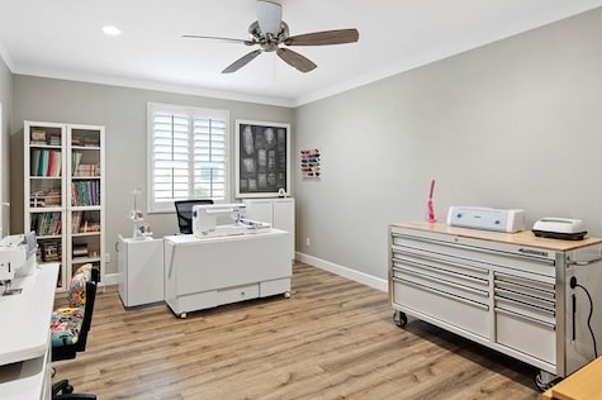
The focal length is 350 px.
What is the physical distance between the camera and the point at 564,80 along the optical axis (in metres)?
2.84

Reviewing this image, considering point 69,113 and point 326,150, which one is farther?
point 326,150

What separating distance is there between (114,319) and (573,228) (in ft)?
12.5

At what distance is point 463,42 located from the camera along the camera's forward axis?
3.41 meters

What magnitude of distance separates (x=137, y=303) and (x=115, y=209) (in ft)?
4.35

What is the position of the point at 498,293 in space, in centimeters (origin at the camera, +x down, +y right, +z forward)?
(64, 137, 268)

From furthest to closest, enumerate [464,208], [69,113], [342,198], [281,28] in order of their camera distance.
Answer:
1. [342,198]
2. [69,113]
3. [464,208]
4. [281,28]

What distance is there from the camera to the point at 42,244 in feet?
12.3

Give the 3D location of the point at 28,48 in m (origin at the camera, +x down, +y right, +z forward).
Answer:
(-1.51, -2.72, 3.17)

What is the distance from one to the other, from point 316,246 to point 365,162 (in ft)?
5.32

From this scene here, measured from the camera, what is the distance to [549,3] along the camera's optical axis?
2.71 m

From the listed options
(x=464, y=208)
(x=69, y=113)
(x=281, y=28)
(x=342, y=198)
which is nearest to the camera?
(x=281, y=28)

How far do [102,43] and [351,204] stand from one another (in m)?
3.45

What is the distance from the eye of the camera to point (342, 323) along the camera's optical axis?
3465 millimetres

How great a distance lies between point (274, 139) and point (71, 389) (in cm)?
423

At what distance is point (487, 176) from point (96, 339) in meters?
3.73

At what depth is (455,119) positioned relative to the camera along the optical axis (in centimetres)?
358

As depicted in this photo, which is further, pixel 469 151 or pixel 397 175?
pixel 397 175

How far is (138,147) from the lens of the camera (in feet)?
14.5

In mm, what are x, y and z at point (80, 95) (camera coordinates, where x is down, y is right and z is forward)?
(-1283, -2710, 3999)

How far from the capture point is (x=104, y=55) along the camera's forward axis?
11.2 feet

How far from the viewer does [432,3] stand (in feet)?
8.71

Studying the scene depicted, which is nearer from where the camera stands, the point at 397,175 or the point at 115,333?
the point at 115,333
